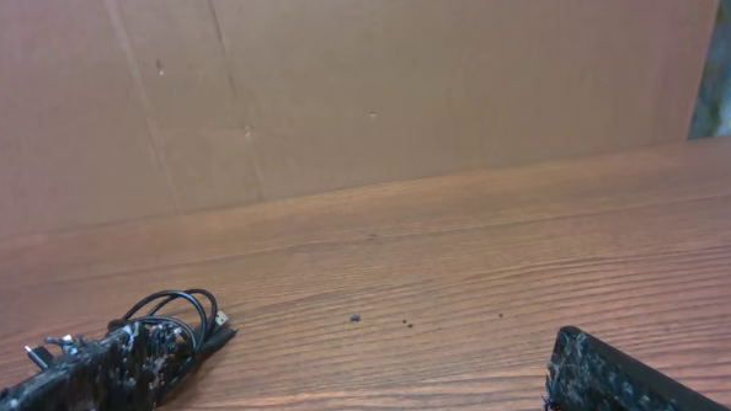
Q: how about the surface at column 118, row 245, is it farther than 40 centimetres from the camera
(A) No
(B) Yes
A: (B) Yes
Q: For this image, determine the depth of the surface at column 31, row 94.
(A) 58 centimetres
(B) 17 centimetres
(C) 9 centimetres
(D) 31 centimetres
A: (A) 58 centimetres
Q: Work out how far the surface at column 689, row 26 is from the camera's viewpoint.
(A) 55 centimetres
(B) 105 centimetres
A: (A) 55 centimetres
Q: Distance from the surface at column 118, row 245 to the surface at column 379, row 300?
(A) 43 centimetres
(B) 10 centimetres
(C) 20 centimetres
A: (A) 43 centimetres
Q: depth check: the surface at column 421, row 81 vs the surface at column 379, row 300, which is farther
(A) the surface at column 379, row 300
(B) the surface at column 421, row 81
A: (B) the surface at column 421, row 81
Q: Tell me the distance between the surface at column 108, row 241 and the surface at column 31, row 94.
(A) 12 centimetres
(B) 96 centimetres
(C) 24 centimetres
(D) 48 centimetres
A: (C) 24 centimetres
